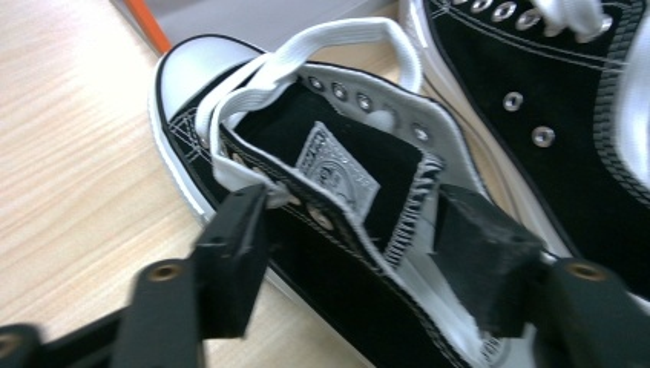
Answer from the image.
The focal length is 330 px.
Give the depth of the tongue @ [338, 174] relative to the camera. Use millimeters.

125 mm

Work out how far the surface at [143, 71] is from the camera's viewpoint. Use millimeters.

230 mm

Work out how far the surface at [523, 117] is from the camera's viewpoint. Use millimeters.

143 mm

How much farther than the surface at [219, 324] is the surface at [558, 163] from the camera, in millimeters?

60 mm

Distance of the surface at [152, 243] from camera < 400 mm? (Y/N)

Y

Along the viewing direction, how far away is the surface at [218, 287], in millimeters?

69 mm

